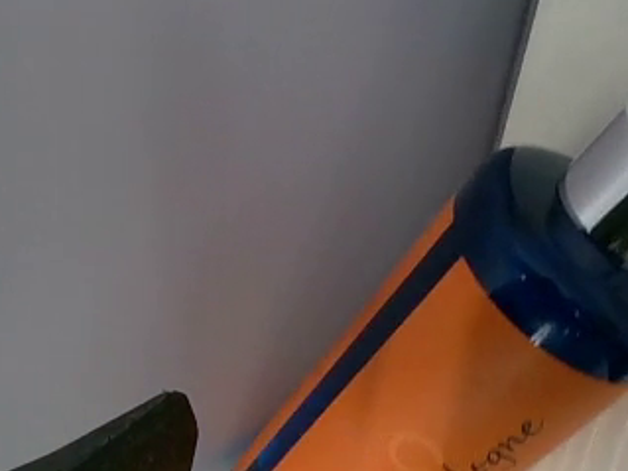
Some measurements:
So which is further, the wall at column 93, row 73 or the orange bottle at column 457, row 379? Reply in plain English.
Of the wall at column 93, row 73 and the orange bottle at column 457, row 379, the one with the larger depth is the wall.

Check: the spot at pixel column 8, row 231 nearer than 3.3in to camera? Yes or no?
No

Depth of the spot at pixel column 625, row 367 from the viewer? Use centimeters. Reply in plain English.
The estimated depth of the spot at pixel column 625, row 367 from the camera is 14cm.

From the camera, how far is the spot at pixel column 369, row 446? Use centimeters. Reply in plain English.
The camera is separated from the spot at pixel column 369, row 446 by 17cm.

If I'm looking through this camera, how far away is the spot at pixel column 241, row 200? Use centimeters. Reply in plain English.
The spot at pixel column 241, row 200 lies at roughly 21cm from the camera.

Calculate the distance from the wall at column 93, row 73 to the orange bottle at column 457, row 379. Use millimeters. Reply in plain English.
The vector from the wall at column 93, row 73 to the orange bottle at column 457, row 379 has a length of 99mm.

